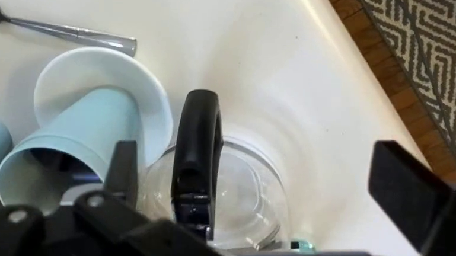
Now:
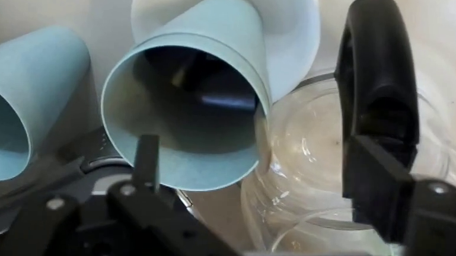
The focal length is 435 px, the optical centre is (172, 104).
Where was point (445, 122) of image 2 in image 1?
[279, 171]
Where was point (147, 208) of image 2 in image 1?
on the gripper
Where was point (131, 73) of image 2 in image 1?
[21, 162]
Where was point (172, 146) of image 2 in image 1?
hidden
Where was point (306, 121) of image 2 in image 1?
hidden
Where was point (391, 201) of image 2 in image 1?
on the gripper
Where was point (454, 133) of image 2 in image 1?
[290, 177]
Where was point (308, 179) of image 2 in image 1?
hidden
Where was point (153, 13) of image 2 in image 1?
[51, 105]
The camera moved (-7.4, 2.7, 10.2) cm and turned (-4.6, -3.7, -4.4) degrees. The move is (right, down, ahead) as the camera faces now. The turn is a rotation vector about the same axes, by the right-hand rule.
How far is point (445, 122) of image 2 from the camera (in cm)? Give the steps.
In image 1: (279, 171)
Lens distortion: small
With the camera's turn undone = (279, 171) rotated by (4.6, 3.7, 4.4) degrees = (304, 146)
Parallax in x = 304 - 445 = -141 px
Pixels from centre = 304 - 172 = 132 px
Depth = (focal length · move right - pixels from centre · move ahead) / parallax = (435 · (-7.4) - 132 · 10.2) / (-141) = (-3219 - 1346.4) / (-141) = -4565.4 / (-141) = 32.4 cm
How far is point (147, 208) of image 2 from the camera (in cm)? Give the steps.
In image 1: it moves with the camera, so can't triangulate
Estimated depth ≈ 10.8 cm
